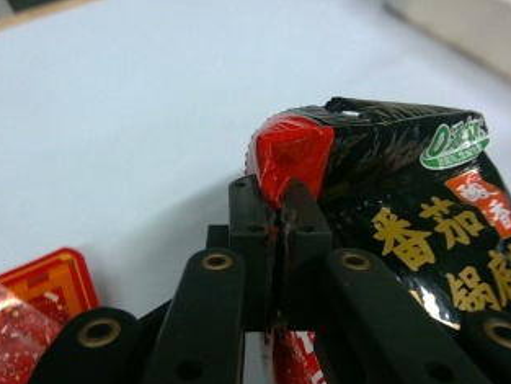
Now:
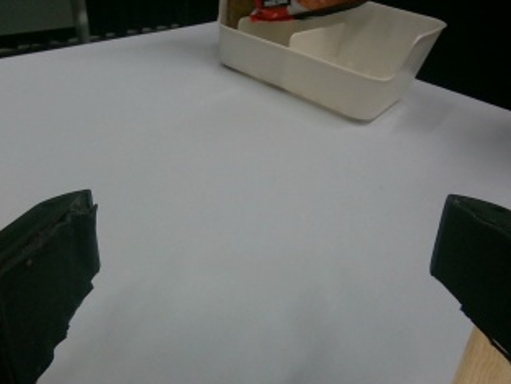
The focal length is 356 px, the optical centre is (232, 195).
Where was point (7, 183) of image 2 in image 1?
[135, 240]
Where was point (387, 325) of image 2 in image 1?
out of view
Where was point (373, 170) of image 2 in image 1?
out of view
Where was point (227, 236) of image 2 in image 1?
hidden
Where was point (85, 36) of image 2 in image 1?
out of view
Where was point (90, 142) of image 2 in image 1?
[228, 164]
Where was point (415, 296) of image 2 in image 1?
out of view
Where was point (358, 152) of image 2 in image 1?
out of view
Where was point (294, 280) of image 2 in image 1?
out of view
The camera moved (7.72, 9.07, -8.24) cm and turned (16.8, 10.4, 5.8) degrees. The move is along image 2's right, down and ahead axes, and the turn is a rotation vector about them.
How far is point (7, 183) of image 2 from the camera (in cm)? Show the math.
Match in image 1: (135, 240)
Lens distortion: small
With the camera's turn undone = (135, 240) rotated by (-16.8, -10.4, -5.8) degrees = (59, 377)
Shift in y = 377 - 183 = 194 px
Pixels from centre = 377 - 195 = 182 px
Depth = (focal length * move down - pixels from centre * move ahead) / shift = (356 * 9.07 - 182 * (-8.24)) / 194 = (3228.92 - (-1499.68)) / 194 = 4728.6 / 194 = 24.4 cm
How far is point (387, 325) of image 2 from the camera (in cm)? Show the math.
Match in image 1: out of view, so can't triangulate
Depth ~ 19.5 cm
